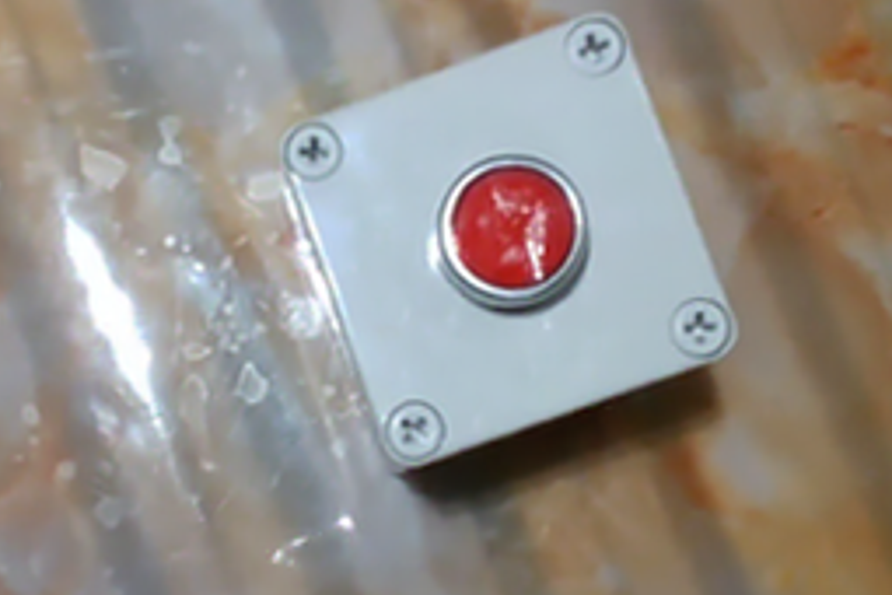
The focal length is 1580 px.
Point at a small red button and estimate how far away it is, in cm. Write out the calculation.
Location: (512, 222)
Edge pixels: (449, 229), (578, 229)
Size in pixels = 578 - 449 = 129 px
Actual size ≈ 2.5 cm
Distance from the camera = focal length * actual size / size in pixels = 1580 * 2.5 / 129 = 30.6 cm
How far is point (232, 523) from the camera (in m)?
0.401
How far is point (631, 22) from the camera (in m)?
0.402
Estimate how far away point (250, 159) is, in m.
0.406
